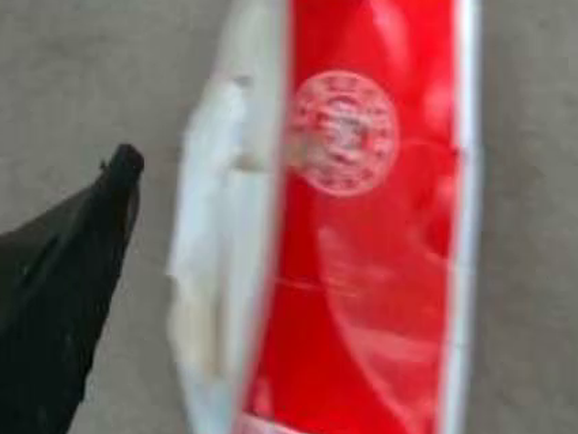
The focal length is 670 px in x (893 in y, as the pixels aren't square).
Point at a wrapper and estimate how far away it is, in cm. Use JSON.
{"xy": [347, 280], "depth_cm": 21.5}
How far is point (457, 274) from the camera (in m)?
0.219
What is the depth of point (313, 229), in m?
0.220
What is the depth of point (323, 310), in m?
0.214
